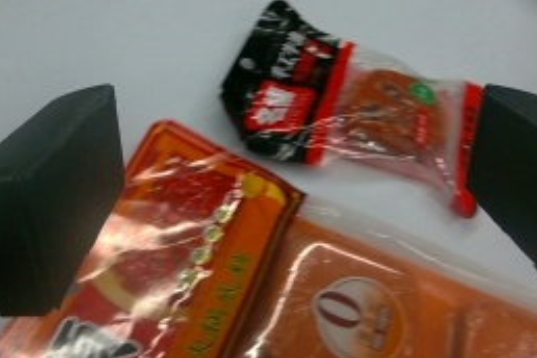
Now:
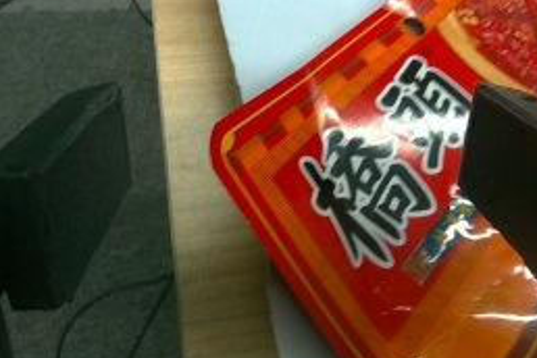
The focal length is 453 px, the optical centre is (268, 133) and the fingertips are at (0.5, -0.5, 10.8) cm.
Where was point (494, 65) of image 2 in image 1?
[134, 294]
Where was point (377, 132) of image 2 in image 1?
out of view
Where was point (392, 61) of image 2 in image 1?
[48, 331]
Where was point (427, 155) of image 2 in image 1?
out of view
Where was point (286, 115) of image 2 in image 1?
out of view
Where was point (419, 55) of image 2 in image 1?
[72, 314]
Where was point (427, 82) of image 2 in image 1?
[77, 338]
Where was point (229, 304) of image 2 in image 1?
out of view
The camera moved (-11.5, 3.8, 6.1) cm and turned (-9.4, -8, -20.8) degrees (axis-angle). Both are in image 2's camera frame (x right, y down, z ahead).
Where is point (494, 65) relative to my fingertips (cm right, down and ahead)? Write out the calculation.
Same point in image 1: (134, 294)
Lens distortion: small
Corrected for the turn = (134, 294) rotated by (9.4, 8, 20.8) degrees = (171, 169)
Disparity in x = 171 - 494 = -323 px
Pixels from centre = 171 - 268 = -97 px
Depth = (focal length × move right - pixels from centre × move ahead) / disparity = (453 × (-11.5) - (-97) × 6.1) / (-323) = (-5209.5 - (-591.7)) / (-323) = -4617.8 / (-323) = 14.3 cm
Right of the camera = (x - centre x) × depth / focal length = (494 - 268) × 14.3 / 453 = 7.1 cm
Down from the camera = (y - centre y) × depth / focal length = (65 - 133) × 14.3 / 453 = -2.1 cm
Offset = (right, down, depth) - fingertips = (7.1, -2.1, 14.3) - (0.5, -0.5, 10.8) = (6.6, -1.6, 3.5) cm
Between the fingers? no
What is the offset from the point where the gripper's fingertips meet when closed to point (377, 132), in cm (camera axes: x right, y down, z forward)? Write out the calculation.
Same point in image 1: out of view, so can't triangulate
Depth ≈ 12.2 cm
Right of the camera = (x - centre x) × depth / focal length = (377 - 268) × 12.2 / 453 = 2.9 cm
Down from the camera = (y - centre y) × depth / focal length = (132 - 133) × 12.2 / 453 = 0.0 cm
Offset = (right, down, depth) - fingertips = (2.9, 0.0, 12.2) - (0.5, -0.5, 10.8) = (2.4, 0.5, 1.4) cm
Between the fingers? maybe
